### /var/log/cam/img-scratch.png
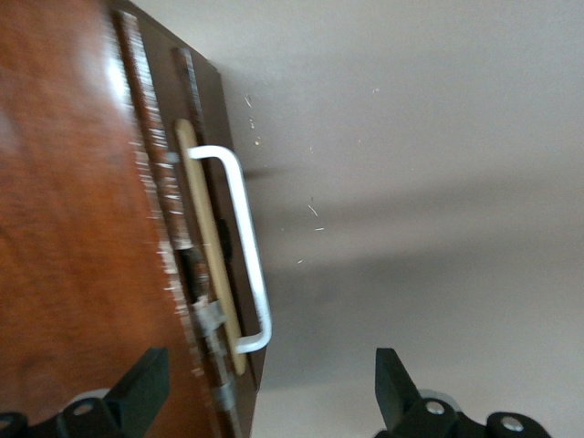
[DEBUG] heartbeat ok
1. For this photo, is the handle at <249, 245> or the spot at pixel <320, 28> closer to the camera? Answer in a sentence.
Measured from the camera, the closer of the handle at <249, 245> and the spot at pixel <320, 28> is the handle at <249, 245>.
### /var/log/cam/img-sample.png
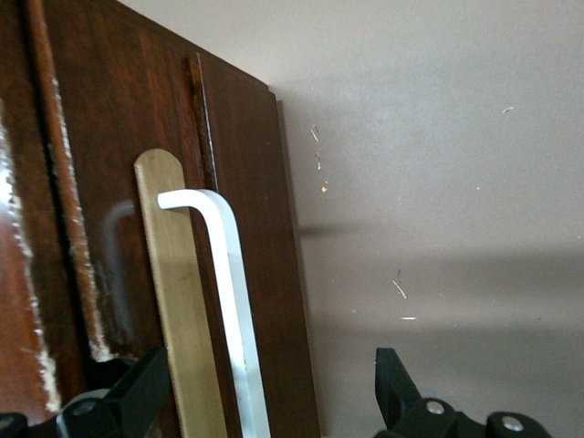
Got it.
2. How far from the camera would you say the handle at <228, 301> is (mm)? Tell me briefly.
The handle at <228, 301> sits 153 millimetres from the camera.
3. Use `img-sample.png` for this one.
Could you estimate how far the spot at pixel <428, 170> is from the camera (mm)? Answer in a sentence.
The estimated depth of the spot at pixel <428, 170> from the camera is 263 millimetres.
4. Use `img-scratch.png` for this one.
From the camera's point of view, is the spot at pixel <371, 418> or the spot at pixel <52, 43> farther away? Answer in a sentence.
Of the spot at pixel <52, 43> and the spot at pixel <371, 418>, the more distant from the viewpoint is the spot at pixel <371, 418>.
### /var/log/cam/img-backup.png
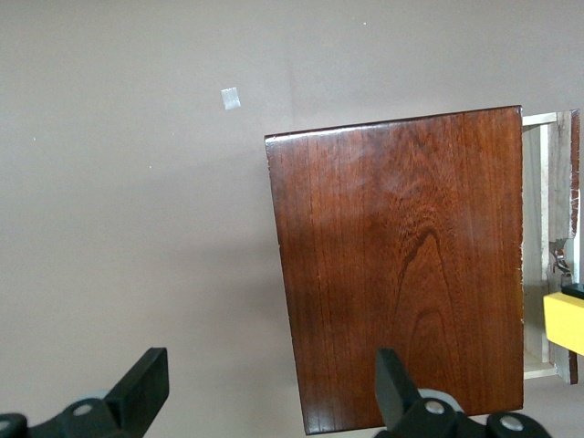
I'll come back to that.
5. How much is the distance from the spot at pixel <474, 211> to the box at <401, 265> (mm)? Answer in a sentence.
A string stretched from the spot at pixel <474, 211> to the box at <401, 265> would measure 93 millimetres.
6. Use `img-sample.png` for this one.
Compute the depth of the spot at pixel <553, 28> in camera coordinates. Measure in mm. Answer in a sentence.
The range from the camera to the spot at pixel <553, 28> is 225 millimetres.
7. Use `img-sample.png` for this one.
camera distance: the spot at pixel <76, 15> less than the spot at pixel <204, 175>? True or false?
true
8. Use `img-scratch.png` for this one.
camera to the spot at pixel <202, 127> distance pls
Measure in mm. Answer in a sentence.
Seen from the camera, the spot at pixel <202, 127> lies at a depth of 285 millimetres.
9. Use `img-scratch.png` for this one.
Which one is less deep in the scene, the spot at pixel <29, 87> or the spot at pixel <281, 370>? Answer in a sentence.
Of the spot at pixel <281, 370> and the spot at pixel <29, 87>, the one nearer the lens is the spot at pixel <29, 87>.
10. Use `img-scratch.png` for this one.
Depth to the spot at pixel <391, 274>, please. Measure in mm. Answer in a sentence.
Relative to the camera, the spot at pixel <391, 274> sits at a depth of 444 millimetres.
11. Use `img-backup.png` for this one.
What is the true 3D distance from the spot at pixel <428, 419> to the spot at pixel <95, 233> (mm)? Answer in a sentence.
Between the spot at pixel <428, 419> and the spot at pixel <95, 233>, the distance is 597 millimetres.
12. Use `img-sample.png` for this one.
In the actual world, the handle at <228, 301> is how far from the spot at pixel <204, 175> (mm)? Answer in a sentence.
The vector from the handle at <228, 301> to the spot at pixel <204, 175> has a length of 80 millimetres.
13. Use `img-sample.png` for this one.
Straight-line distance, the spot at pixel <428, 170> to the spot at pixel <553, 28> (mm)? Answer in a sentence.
The spot at pixel <428, 170> and the spot at pixel <553, 28> sit about 114 millimetres from each other.
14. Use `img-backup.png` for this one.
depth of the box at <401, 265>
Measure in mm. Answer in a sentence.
The distance between the lens and the box at <401, 265> is 373 millimetres.
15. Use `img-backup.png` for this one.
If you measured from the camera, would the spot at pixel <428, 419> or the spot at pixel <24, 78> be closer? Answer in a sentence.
Comparing the spot at pixel <428, 419> and the spot at pixel <24, 78>, the smaller distance from the camera belongs to the spot at pixel <428, 419>.
